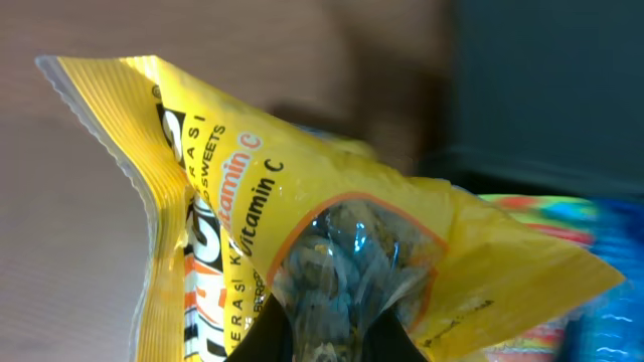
[INFO] estimated depth of the spot at pixel (546, 227) (inches): 9
[INFO] estimated depth of the spot at pixel (435, 236) (inches): 3
[INFO] estimated depth of the spot at pixel (370, 308) (inches): 3
[INFO] estimated depth of the spot at pixel (96, 155) (inches): 11
[INFO] estimated depth of the spot at pixel (306, 85) (inches): 10
[INFO] estimated depth of the spot at pixel (116, 343) (inches): 11
[INFO] depth at the spot at pixel (525, 60) (inches): 8
